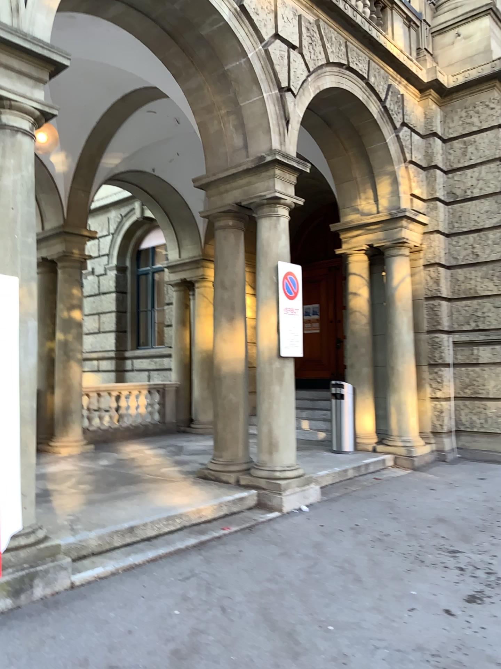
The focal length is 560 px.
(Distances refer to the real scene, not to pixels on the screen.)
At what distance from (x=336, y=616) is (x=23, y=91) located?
4.02 meters

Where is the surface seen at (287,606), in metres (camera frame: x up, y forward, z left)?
(-1.74, 3.46, -0.23)

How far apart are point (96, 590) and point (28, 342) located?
1.70 metres

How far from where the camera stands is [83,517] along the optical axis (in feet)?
15.2

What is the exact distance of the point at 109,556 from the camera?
164 inches

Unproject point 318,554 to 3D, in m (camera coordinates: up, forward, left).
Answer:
(-1.75, 4.28, -0.53)

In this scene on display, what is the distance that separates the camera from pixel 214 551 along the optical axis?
14.3 ft

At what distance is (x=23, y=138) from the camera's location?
12.7 feet

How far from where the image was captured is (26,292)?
3730 millimetres

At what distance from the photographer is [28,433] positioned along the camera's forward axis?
12.2 feet

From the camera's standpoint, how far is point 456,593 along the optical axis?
3594mm

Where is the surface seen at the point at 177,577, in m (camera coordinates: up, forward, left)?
(-1.74, 3.87, 0.50)

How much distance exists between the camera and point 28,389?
373 cm

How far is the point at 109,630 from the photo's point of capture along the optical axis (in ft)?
10.5
